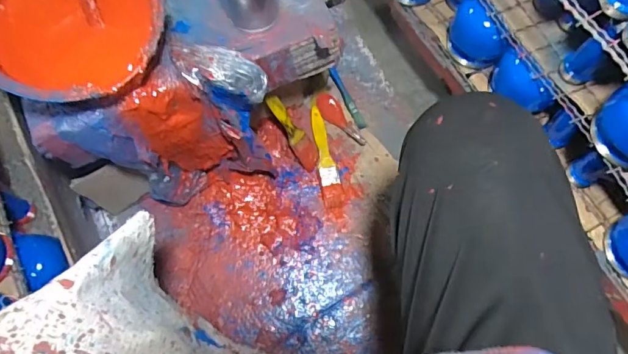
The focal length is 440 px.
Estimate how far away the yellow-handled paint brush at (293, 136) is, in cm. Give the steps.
Edges: (268, 96), (315, 166)
Physical size parallel to the image plane: about 13.4 cm
Apparent size = sqrt((315 - 268)^2 + (166 - 96)^2) = 84 px
Depth = focal length * physical size / apparent size = 440 * 13.4 / 84 = 70.2 cm
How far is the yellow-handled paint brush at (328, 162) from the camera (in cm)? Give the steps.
Edges: (313, 102), (332, 208)
Physical size parallel to the image plane: about 18.2 cm
Apparent size = sqrt((332 - 313)^2 + (208 - 102)^2) = 108 px
Depth = focal length * physical size / apparent size = 440 * 18.2 / 108 = 74.1 cm
